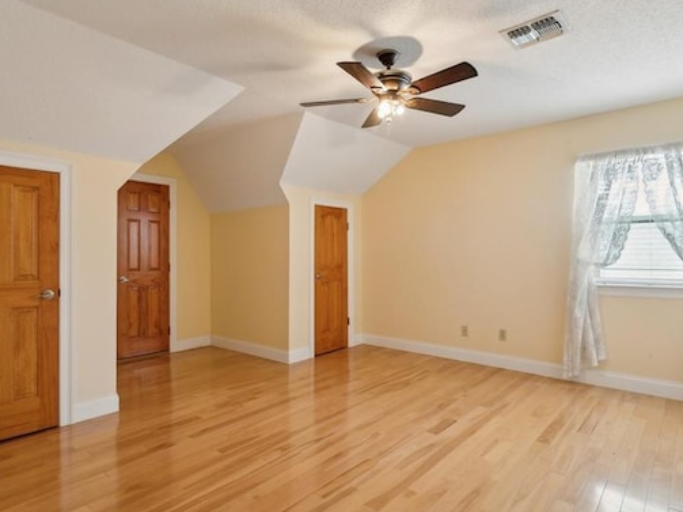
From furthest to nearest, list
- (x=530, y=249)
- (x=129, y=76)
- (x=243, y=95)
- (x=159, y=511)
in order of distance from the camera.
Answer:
(x=530, y=249) → (x=243, y=95) → (x=129, y=76) → (x=159, y=511)

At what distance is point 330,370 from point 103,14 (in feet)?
12.0

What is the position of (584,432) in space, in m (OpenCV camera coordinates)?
(1.75, 1.28, 2.96)

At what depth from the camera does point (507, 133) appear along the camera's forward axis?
4.52 metres

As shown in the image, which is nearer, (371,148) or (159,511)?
(159,511)

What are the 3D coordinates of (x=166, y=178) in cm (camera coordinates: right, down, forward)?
(-230, -102, 519)

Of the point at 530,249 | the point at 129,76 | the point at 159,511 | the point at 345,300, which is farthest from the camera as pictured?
the point at 345,300

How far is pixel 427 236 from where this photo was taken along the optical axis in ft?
17.0

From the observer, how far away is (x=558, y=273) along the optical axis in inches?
166

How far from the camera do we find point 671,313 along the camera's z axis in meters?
3.66

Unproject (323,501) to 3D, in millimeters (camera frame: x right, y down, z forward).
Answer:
(-94, 1273, 2076)

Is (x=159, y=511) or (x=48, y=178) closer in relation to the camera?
(x=159, y=511)

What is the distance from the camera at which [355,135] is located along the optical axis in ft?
14.7

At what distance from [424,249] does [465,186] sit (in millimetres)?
919

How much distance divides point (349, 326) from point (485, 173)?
8.71 ft

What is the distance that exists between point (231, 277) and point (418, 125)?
3.08 metres

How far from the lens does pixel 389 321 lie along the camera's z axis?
5.55 meters

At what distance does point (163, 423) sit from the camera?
3.02m

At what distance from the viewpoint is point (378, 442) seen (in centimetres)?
276

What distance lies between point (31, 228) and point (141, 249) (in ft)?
7.23

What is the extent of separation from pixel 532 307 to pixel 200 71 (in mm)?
3917

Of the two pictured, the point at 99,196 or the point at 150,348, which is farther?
the point at 150,348

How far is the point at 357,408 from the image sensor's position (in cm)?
336
